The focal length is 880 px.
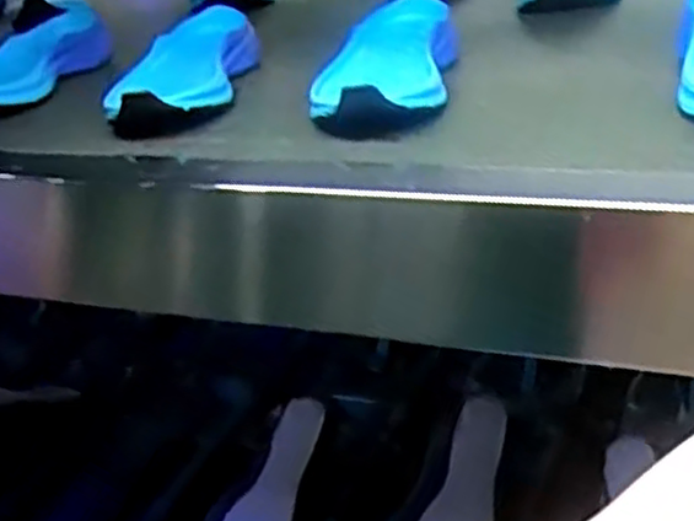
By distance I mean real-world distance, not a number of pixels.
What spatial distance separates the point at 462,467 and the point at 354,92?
46.5 cm

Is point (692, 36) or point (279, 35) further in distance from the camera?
point (279, 35)

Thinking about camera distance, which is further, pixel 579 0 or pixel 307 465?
pixel 307 465

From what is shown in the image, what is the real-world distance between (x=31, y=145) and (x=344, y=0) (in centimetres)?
48.4

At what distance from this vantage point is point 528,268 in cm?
97.8

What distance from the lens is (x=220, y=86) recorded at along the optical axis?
2.232 ft

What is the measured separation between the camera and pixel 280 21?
1.06 metres

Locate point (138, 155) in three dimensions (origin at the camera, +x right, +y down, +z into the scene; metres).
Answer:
(-0.151, -0.076, 0.646)

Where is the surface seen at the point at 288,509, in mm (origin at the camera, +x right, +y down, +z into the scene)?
(-60, 255, 899)

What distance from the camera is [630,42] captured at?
74.7cm

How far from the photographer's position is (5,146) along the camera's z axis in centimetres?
77.8

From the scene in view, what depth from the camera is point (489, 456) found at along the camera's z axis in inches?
34.70

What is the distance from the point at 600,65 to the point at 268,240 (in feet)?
0.97

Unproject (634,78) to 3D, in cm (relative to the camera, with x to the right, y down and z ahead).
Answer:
(21.9, -13.9, 67.3)

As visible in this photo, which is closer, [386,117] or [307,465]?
[386,117]

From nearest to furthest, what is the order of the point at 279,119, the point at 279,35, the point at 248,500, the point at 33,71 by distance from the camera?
the point at 279,119
the point at 33,71
the point at 248,500
the point at 279,35

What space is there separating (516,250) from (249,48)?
14.48 inches

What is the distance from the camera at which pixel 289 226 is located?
726 mm

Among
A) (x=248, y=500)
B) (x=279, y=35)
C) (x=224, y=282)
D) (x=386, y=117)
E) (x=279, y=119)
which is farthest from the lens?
(x=279, y=35)

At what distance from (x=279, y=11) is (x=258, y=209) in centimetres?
46.3

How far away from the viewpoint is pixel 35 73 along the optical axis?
0.82 metres

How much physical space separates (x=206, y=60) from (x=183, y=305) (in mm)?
212

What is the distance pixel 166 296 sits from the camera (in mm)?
636
